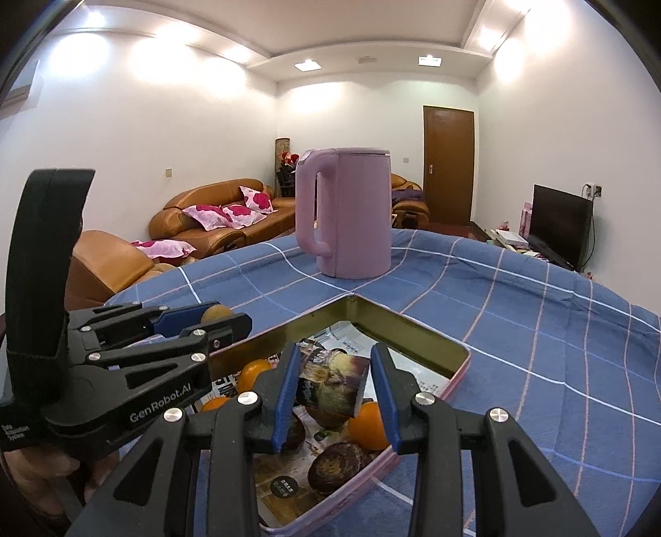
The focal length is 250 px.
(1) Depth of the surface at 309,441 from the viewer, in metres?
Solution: 0.165 m
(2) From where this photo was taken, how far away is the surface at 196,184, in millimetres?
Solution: 2567 mm
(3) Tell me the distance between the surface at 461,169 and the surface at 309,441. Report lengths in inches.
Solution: 177.1 in
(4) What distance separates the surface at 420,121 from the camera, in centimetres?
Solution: 338.9 cm
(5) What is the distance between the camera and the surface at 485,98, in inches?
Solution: 99.5 in
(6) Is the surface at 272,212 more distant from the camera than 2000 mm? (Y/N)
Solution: Y
